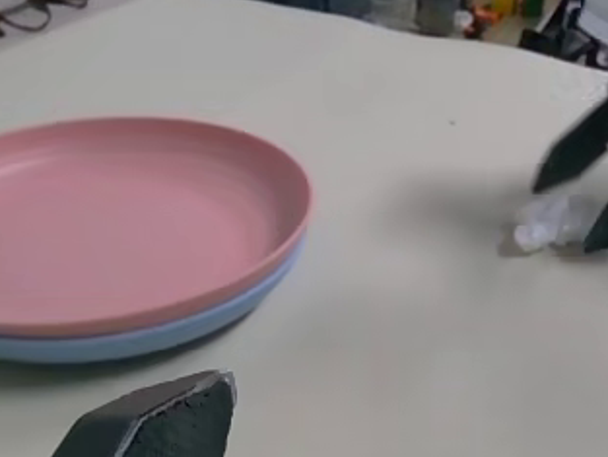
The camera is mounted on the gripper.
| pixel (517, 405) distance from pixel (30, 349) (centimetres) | 18.8 |
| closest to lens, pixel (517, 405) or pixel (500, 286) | pixel (517, 405) |
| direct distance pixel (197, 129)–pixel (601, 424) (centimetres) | 27.6 |
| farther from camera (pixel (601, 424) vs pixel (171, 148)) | pixel (171, 148) |
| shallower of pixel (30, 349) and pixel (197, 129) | pixel (30, 349) |
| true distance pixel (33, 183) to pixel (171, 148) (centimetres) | 7.4 |
